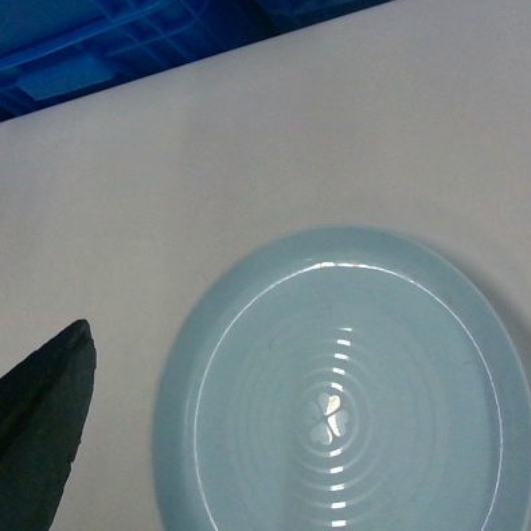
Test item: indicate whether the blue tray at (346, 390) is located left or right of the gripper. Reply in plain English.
In this image, the blue tray at (346, 390) sits on the gripper's right.

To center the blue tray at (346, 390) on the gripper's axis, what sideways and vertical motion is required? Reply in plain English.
To line the gripper up with the blue tray at (346, 390) in its own frame, it should move 2.7 centimetres to the right and 12.7 centimetres down.

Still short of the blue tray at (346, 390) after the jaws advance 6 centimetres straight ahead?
Yes

